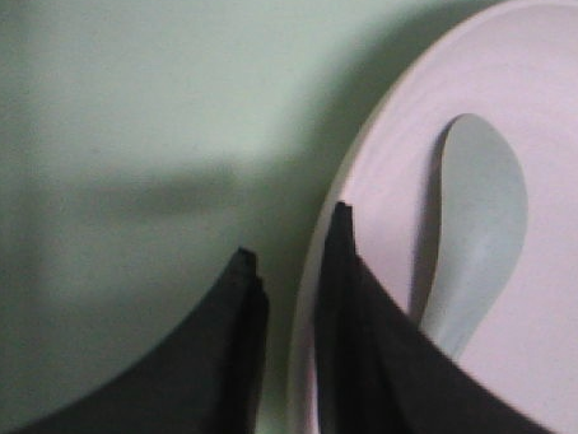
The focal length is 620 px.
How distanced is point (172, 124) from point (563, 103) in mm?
145

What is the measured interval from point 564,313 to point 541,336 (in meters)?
0.01

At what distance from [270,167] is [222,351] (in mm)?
84

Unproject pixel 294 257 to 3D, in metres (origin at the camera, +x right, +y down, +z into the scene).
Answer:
(0.002, 0.011, 0.168)

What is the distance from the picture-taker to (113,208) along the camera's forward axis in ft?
0.46

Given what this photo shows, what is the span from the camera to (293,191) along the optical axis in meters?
0.17

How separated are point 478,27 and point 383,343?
4.88 inches

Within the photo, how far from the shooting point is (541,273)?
217 millimetres

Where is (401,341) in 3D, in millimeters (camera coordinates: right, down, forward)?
(16, 18, 90)

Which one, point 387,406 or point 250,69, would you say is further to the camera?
point 250,69

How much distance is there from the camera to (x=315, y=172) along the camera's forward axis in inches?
6.76

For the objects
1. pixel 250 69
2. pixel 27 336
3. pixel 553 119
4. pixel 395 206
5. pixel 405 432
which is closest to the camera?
pixel 405 432

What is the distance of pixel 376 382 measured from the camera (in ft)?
0.28

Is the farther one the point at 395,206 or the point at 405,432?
the point at 395,206

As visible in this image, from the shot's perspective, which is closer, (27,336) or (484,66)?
(27,336)

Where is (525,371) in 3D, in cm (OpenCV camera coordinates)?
(7.8, 5.0, 21.1)

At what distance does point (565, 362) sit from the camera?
0.22 meters

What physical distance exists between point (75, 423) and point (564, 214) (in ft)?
0.66

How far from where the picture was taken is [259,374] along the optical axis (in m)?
0.13

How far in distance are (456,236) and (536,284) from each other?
2.02 inches

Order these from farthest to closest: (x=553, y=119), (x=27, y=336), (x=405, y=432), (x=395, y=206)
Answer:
(x=553, y=119)
(x=395, y=206)
(x=27, y=336)
(x=405, y=432)

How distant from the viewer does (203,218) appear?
0.15 metres

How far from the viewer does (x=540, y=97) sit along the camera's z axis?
215 millimetres
